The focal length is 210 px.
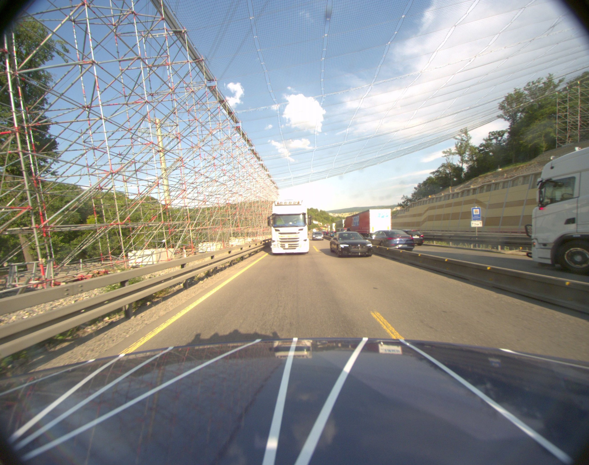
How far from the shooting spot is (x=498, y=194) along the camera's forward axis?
56.5 meters

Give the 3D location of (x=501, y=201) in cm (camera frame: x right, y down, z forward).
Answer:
(5519, -887, 5552)

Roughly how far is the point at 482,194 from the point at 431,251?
67625 millimetres

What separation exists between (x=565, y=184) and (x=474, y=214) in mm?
7752

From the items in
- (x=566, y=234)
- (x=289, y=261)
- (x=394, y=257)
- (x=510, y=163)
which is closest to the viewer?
(x=566, y=234)

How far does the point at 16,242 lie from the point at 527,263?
132 ft

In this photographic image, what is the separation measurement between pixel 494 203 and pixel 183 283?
79.0m

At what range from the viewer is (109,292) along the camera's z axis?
3471 millimetres

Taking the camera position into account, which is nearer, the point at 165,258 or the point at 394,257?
the point at 394,257

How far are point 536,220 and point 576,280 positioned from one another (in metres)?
2.27

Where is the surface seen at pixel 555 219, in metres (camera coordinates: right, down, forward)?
(8.37, -0.48, 6.66)

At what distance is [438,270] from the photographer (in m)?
7.08

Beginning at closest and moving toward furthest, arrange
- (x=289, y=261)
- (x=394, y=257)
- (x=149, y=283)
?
(x=149, y=283)
(x=394, y=257)
(x=289, y=261)

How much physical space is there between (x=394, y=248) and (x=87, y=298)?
12.8 meters

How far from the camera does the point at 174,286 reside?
4.85 metres

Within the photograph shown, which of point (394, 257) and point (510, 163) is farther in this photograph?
point (510, 163)

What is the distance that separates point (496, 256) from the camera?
11.1 metres

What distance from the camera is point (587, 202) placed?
232 inches

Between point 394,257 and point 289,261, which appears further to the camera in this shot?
point 289,261

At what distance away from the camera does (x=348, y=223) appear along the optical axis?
121 ft

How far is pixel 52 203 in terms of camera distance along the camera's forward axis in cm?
1912

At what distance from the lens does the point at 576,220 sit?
6161 mm

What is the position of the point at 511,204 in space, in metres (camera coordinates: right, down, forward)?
(54.84, -7.67, 52.49)
